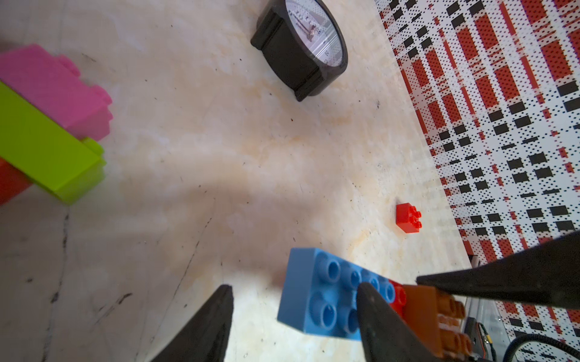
Q: My fingers need to get to the partly built multicoloured block assembly at (55, 169). Left or right, up or down, forward or back, by how much each?
A: You'd move 9.3 centimetres left, 5.5 centimetres up and 1.1 centimetres forward.
Q: How far is the blue block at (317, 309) from my fingertips?
A: Something like 1.5 centimetres.
Q: In the end effector's frame, what's the up/down move from the current aim to the black clock?
A: Moving 11.1 centimetres up aligns it.
Q: If the end effector travels 13 centimetres straight along where it's pointed, does it stop short of the black clock? Return a boolean.
A: true
Q: Determine the left-right offset of the black clock from the fingertips.
A: From here, 0.6 centimetres right.
